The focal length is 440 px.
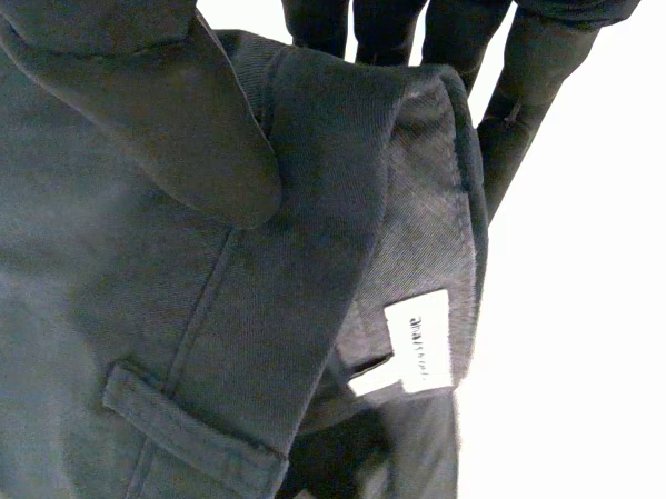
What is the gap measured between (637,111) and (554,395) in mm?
413

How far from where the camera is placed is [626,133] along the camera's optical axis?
601 millimetres

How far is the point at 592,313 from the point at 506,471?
0.270 m

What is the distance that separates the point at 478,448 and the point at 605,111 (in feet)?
1.722

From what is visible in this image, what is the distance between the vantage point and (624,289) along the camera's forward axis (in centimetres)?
61.1

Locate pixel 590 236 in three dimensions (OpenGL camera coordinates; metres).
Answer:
(0.363, 0.019, -0.619)

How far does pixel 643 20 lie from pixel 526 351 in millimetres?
481

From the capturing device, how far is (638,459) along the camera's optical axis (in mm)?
615

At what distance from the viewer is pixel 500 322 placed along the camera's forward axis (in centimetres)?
65.9

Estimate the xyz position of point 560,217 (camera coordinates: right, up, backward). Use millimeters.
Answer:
(326, 46, -629)

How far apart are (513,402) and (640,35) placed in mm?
543

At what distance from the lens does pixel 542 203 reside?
0.636 metres

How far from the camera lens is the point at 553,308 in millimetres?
638

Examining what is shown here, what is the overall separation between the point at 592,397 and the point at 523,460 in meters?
0.139

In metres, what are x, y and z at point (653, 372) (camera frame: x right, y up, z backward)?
(0.439, -0.169, -0.605)

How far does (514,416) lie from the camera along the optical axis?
2.165 feet

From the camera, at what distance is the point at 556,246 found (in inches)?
24.90

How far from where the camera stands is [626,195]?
0.604m
